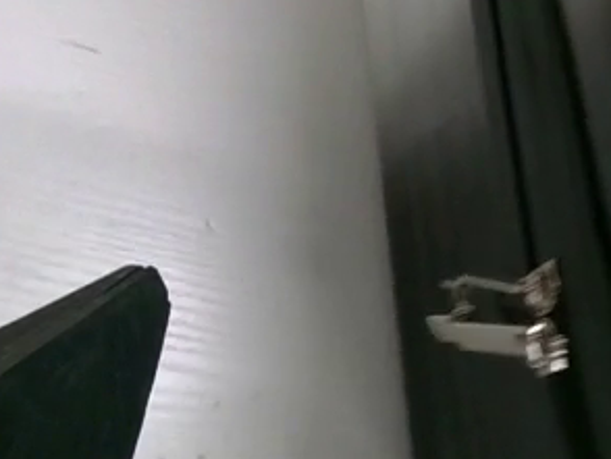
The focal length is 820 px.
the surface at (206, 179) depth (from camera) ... 0.33 m
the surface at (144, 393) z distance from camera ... 0.15 m
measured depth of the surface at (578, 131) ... 0.23 m
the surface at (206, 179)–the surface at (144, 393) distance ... 0.19 m
